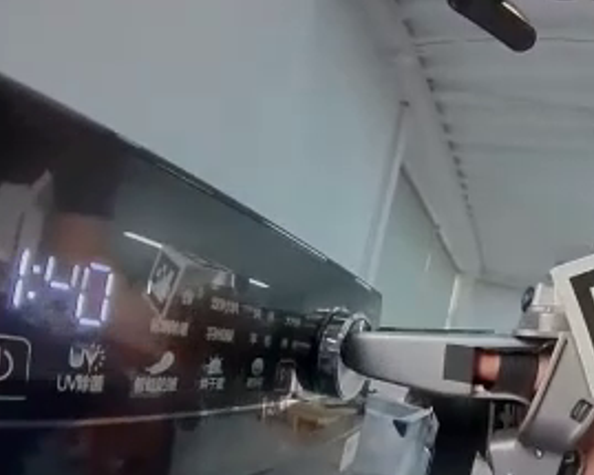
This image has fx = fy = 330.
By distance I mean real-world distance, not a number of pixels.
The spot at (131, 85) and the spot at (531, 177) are 3.236 metres apart.
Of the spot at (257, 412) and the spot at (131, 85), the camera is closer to the spot at (257, 412).
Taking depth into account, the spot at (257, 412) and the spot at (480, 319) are 5.526 metres apart.
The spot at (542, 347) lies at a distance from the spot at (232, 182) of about 1.119 metres.
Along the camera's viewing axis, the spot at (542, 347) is 0.130 metres out.
